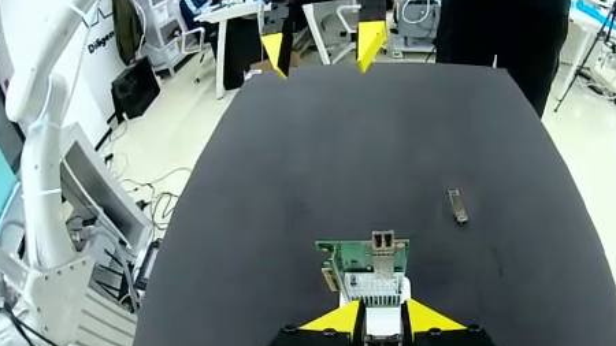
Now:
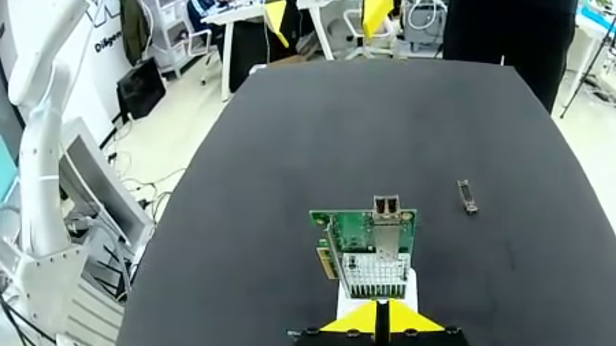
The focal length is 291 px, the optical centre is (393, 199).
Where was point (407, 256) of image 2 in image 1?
[401, 274]
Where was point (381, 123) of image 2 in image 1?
[375, 132]
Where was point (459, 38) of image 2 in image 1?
[452, 37]
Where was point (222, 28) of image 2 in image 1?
[215, 26]
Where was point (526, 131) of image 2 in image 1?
[516, 137]
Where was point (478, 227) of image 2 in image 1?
[468, 236]
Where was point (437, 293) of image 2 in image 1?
[430, 298]
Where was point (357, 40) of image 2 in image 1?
[351, 35]
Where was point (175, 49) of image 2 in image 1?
[169, 48]
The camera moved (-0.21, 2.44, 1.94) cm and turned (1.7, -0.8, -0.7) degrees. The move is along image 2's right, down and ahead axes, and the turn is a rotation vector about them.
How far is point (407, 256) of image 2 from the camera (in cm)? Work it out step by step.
In image 1: (401, 274)
Lens distortion: small
With the camera's turn undone = (401, 274) rotated by (-1.7, 0.8, 0.7) degrees = (404, 283)
Disparity in y = 283 - 256 = 27 px
Pixels from centre = 283 - 199 = 84 px
Depth = (focal length · move down - pixels from centre · move ahead) / disparity = (291 · 2.44 - 84 · 1.94) / 27 = (710.04 - 162.96) / 27 = 547.08 / 27 = 20.3 cm
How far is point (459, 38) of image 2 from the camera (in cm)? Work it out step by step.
In image 1: (452, 37)
Lens distortion: too large to triangulate
Estimated depth ≈ 80.1 cm
